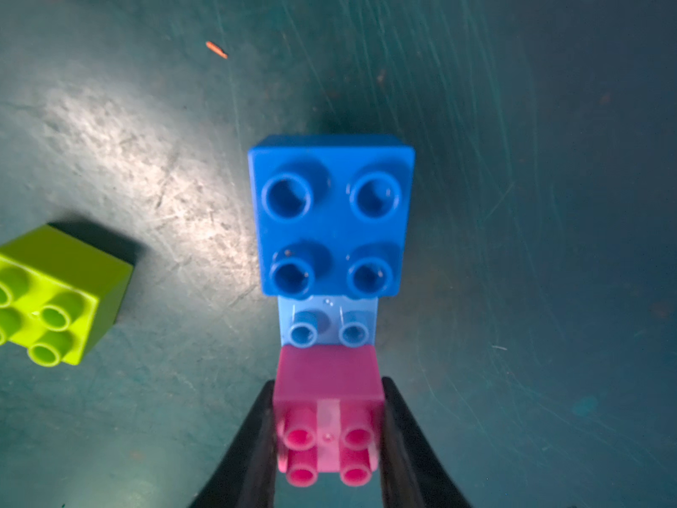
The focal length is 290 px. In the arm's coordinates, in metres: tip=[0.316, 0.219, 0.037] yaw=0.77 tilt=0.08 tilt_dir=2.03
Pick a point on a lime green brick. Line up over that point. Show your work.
Lime green brick: at (50, 288)
Going straight down, the gripper lands at: (335, 412)
Gap right in the picture ~ -0.088 m
Gap up in the picture ~ 0.038 m
Picture right, in the arm's axes = (cos(yaw), sin(yaw)) = (cos(0.77), sin(0.77)) = (0.718, 0.696)
Picture up, in the arm's axes = (-sin(yaw), cos(yaw)) = (-0.696, 0.718)
Move = gap right * picture right + gap up * picture up = -0.088 * (0.718, 0.696) + 0.038 * (-0.696, 0.718) = (-0.090, -0.034) m
New position = tip + move = (0.316, 0.219) + (-0.090, -0.034) = (0.226, 0.185) m
Length of the move = sqrt((-0.090)**2 + (-0.034)**2) = 0.096 m
Lined up already (within 0.02 m)? 0.096 >= 0.02, so no
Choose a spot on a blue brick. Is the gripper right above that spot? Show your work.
Blue brick: at (332, 186)
Going straight down, the gripper lands at: (335, 412)
Gap right in the picture ~ -0.003 m
Gap up in the picture ~ 0.071 m
Picture right, in the arm's axes = (cos(yaw), sin(yaw)) = (cos(0.77), sin(0.77)) = (0.718, 0.696)
Picture up, in the arm's axes = (-sin(yaw), cos(yaw)) = (-0.696, 0.718)
Move = gap right * picture right + gap up * picture up = -0.003 * (0.718, 0.696) + 0.071 * (-0.696, 0.718) = (-0.052, 0.049) m
New position = tip + move = (0.316, 0.219) + (-0.052, 0.049) = (0.264, 0.268) m
Length of the move = sqrt((-0.052)**2 + 0.049**2) = 0.071 m
Lined up (within 0.02 m)? 0.071 >= 0.02, so no
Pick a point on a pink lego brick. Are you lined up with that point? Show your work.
Pink lego brick: at (329, 394)
Going straight down, the gripper lands at: (335, 412)
Gap right in the picture ~ -0.003 m
Gap up in the picture ~ 0.020 m
Picture right, in the arm's axes = (cos(yaw), sin(yaw)) = (cos(0.77), sin(0.77)) = (0.718, 0.696)
Picture up, in the arm's axes = (-sin(yaw), cos(yaw)) = (-0.696, 0.718)
Move = gap right * picture right + gap up * picture up = -0.003 * (0.718, 0.696) + 0.020 * (-0.696, 0.718) = (-0.016, 0.012) m
New position = tip + move = (0.316, 0.219) + (-0.016, 0.012) = (0.300, 0.231) m
Length of the move = sqrt((-0.016)**2 + 0.012**2) = 0.02000 m
Lined up (within 0.02 m)? 0.02000 >= 0.02, so no
